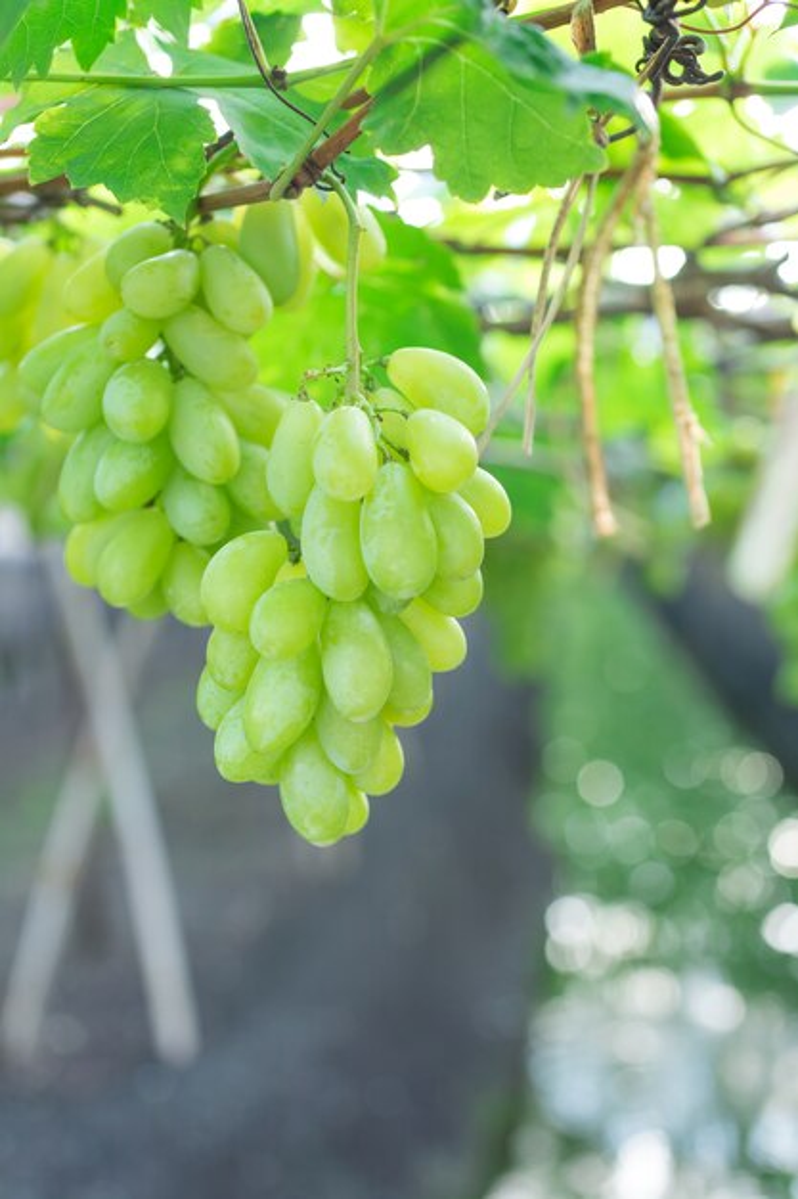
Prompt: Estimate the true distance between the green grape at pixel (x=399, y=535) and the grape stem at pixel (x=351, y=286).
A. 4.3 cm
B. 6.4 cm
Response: B

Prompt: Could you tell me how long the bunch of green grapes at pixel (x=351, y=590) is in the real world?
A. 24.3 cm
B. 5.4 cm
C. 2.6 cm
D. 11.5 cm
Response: D

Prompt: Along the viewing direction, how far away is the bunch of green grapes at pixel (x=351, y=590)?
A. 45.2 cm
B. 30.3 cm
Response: A

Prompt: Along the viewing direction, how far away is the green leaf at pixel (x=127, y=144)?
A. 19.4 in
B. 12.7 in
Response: A

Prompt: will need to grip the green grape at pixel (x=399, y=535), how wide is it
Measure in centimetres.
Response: 1.7 cm

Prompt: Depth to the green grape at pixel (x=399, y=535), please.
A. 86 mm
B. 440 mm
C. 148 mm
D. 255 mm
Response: B

